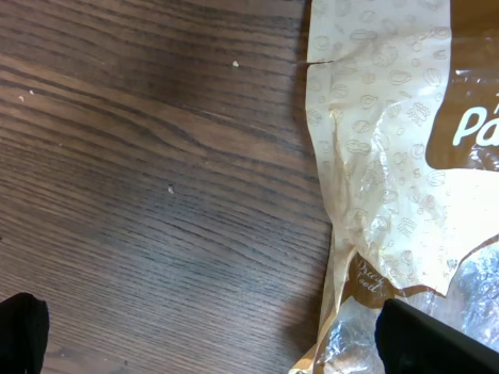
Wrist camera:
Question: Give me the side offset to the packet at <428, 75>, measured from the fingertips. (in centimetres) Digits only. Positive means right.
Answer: 7.2

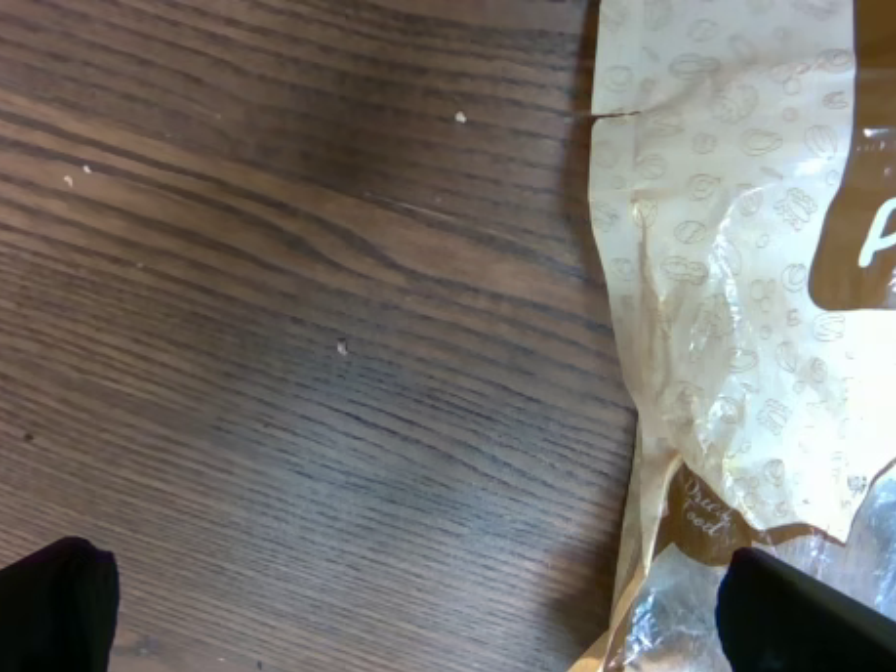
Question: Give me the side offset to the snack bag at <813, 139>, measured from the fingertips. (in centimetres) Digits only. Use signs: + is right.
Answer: 7.2

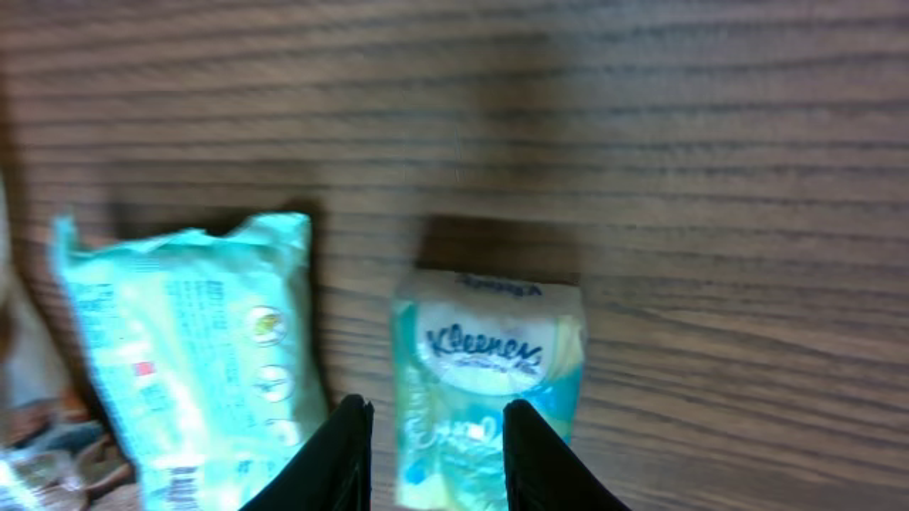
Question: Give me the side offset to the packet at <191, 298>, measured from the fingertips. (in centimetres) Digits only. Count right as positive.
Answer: -7.4

